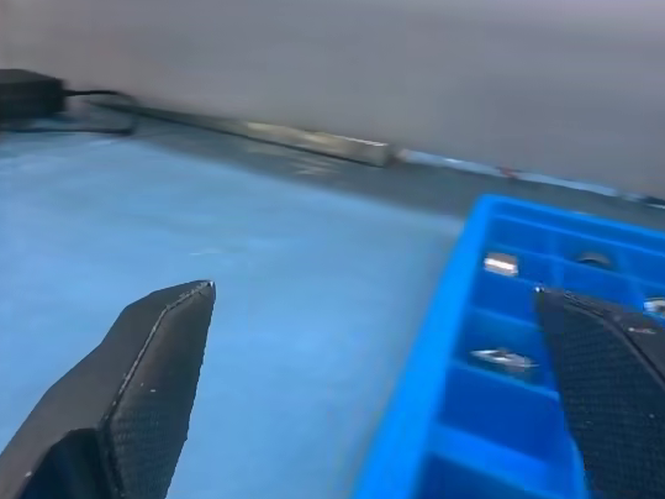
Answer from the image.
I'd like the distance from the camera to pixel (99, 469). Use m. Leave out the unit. 0.061
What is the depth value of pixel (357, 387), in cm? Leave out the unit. 25.4
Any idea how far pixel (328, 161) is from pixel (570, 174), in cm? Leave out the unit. 33.8
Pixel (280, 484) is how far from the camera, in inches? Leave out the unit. 7.6
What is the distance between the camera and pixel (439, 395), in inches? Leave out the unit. 6.7
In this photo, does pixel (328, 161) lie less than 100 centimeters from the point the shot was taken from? yes
